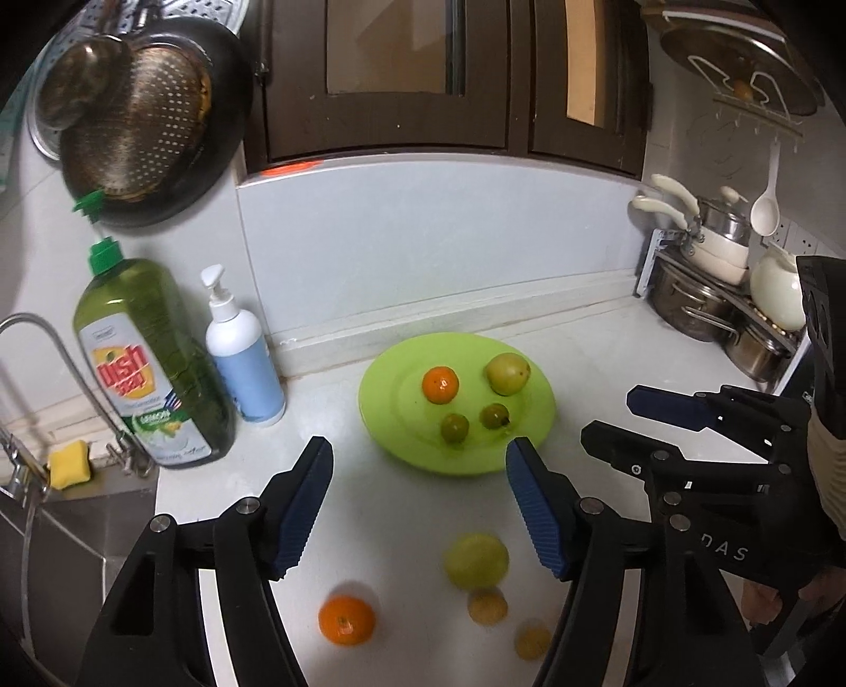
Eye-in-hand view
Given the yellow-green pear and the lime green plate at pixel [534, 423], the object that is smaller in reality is the yellow-green pear.
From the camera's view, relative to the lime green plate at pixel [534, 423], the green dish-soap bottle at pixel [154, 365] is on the left.
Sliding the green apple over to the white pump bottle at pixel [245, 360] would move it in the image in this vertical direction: up.
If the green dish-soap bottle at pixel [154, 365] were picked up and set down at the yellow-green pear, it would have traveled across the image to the right.
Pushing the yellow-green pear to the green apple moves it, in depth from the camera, closer
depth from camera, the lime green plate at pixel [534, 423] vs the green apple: farther
